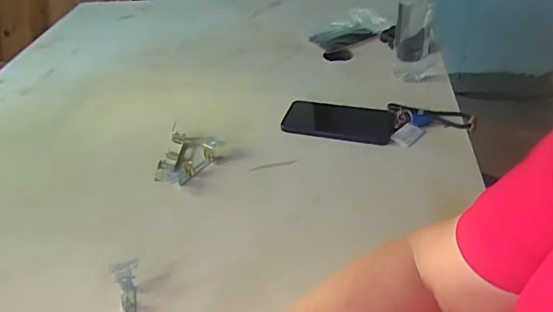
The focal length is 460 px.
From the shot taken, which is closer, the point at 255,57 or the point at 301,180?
the point at 301,180

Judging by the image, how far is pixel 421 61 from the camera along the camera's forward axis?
0.81 metres

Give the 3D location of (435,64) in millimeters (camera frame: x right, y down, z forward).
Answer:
(284, -164, 821)

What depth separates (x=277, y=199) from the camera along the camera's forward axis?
62.5 cm

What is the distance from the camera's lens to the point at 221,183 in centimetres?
64.5

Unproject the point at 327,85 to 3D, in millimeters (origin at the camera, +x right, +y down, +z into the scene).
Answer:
(95, -132, 859)

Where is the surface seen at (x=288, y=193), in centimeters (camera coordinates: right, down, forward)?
(1.7, 5.1, 63.2)

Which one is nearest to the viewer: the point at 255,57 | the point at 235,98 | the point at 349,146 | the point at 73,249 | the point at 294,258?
the point at 73,249

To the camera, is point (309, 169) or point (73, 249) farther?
point (309, 169)

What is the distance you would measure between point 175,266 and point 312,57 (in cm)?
53.8

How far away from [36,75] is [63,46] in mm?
158

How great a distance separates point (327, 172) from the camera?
0.66 metres

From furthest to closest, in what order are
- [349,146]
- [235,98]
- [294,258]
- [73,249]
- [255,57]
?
1. [255,57]
2. [235,98]
3. [349,146]
4. [294,258]
5. [73,249]

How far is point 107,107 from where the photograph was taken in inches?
35.22

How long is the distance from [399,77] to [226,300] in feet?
1.71

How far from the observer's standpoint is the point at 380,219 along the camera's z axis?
0.62m

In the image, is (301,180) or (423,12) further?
(423,12)

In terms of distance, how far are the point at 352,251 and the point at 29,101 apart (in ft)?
2.25

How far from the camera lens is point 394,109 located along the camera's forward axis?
724 mm

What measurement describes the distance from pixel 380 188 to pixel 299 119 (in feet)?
0.57

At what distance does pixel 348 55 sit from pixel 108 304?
2.165 feet

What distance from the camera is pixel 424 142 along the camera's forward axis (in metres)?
0.67

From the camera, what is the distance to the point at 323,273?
61.9 cm
